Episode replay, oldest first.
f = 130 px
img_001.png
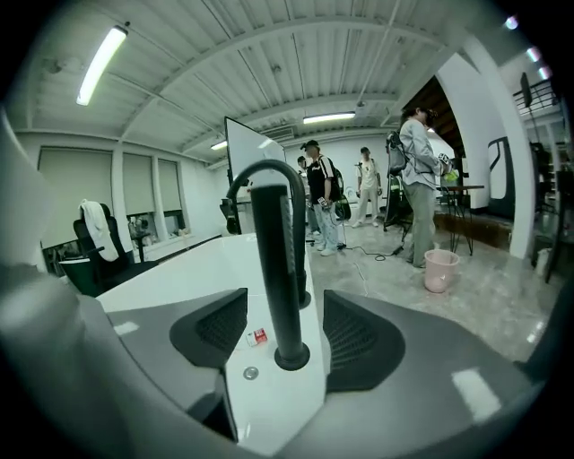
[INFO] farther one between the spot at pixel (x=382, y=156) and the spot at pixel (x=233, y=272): the spot at pixel (x=382, y=156)
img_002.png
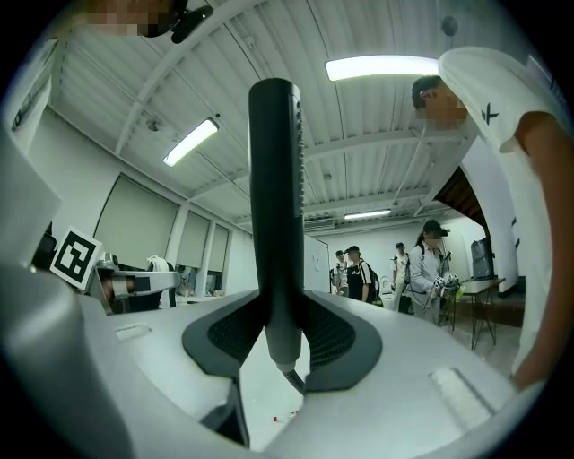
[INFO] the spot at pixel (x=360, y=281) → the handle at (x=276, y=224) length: 2.03 m
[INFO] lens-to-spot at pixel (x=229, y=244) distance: 4.02 m
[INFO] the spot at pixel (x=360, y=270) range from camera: 1.69 m
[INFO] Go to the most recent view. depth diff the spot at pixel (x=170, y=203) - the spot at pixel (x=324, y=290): 0.65 m
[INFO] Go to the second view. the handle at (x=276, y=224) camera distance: 0.08 m
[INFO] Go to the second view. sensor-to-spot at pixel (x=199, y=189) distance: 2.67 m
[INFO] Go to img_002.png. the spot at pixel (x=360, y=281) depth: 1.65 m
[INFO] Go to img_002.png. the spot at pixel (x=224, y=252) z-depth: 3.93 m
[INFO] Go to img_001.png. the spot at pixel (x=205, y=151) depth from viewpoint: 3.32 m
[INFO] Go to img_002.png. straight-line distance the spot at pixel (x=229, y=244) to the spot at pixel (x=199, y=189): 1.95 m
